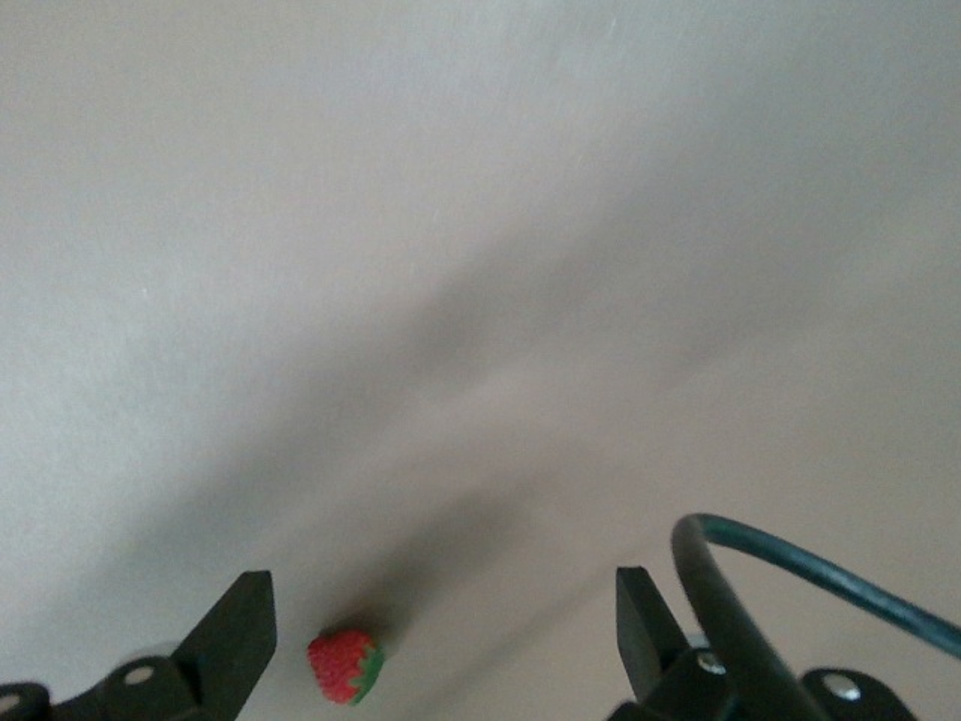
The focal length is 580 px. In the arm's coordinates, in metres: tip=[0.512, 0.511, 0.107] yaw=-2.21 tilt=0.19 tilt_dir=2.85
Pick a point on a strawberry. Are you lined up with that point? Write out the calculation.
Strawberry: pixel (346, 666)
Where the gripper would land: (442, 426)
Offset right in the image ≈ -0.051 m
Offset up in the image ≈ -0.118 m
Image right, in the arm's axes = (cos(yaw), sin(yaw)) = (cos(-2.21), sin(-2.21)) = (-0.597, -0.803)
Image up, in the arm's axes = (-sin(yaw), cos(yaw)) = (0.803, -0.597)
Move = offset right × image right + offset up × image up = -0.051 × (-0.597, -0.803) + (-0.118) × (0.803, -0.597) = (-0.064, 0.111) m
Goal = tip + move = (0.512, 0.511) + (-0.064, 0.111) = (0.448, 0.622) m
Distance to move = √((-0.064)² + 0.111²) = 0.128 m
Lined up (within 0.02 m)? 0.128 ≥ 0.02, so no
